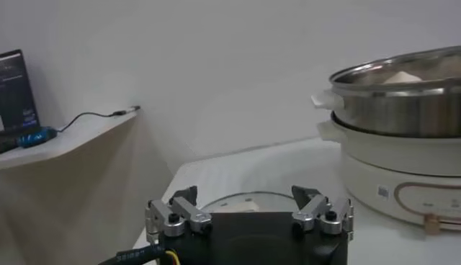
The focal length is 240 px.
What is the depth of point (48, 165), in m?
0.82
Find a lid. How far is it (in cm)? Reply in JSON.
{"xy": [264, 201], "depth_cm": 48.3}
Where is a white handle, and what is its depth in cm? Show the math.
Position in the image: (327, 100)
Edges: (312, 102), (341, 97)
Apparent size = √((341 − 312)² + (102 − 97)²) = 29 px
Physical size ≈ 4.6 cm
Distance from the camera = focal length × physical size / apparent size = 240 × 4.6 / 29 = 38.1 cm
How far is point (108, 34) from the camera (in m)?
0.68
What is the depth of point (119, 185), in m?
0.83
